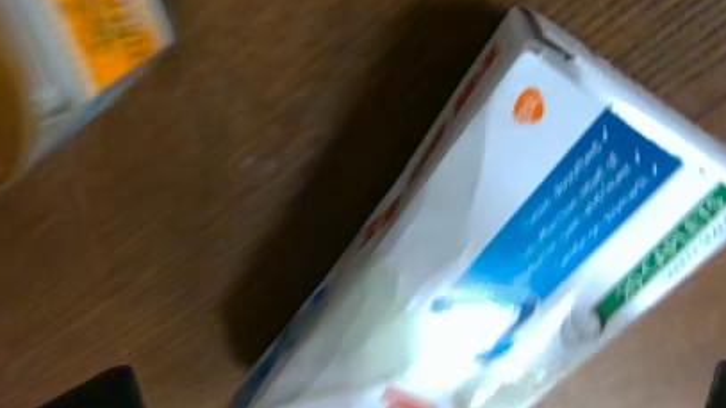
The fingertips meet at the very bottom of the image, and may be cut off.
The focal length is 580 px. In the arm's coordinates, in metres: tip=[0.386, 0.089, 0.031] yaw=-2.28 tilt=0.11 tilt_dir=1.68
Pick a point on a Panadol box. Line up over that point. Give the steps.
Panadol box: at (564, 200)
Where the gripper would land: (430, 342)
Offset right in the picture ≈ 0.020 m
Offset up in the picture ≈ 0.032 m
Picture right, in the arm's axes = (cos(yaw), sin(yaw)) = (cos(-2.28), sin(-2.28)) = (-0.651, -0.759)
Picture up, in the arm's axes = (-sin(yaw), cos(yaw)) = (0.759, -0.651)
Move = offset right × picture right + offset up × picture up = 0.020 × (-0.651, -0.759) + 0.032 × (0.759, -0.651) = (0.011, -0.036) m
Goal = tip + move = (0.386, 0.089) + (0.011, -0.036) = (0.397, 0.053) m
Length of the move = √(0.011² + (-0.036)²) = 0.038 m
Lined up before moving (within 0.02 m)? 0.038 ≥ 0.02, so no
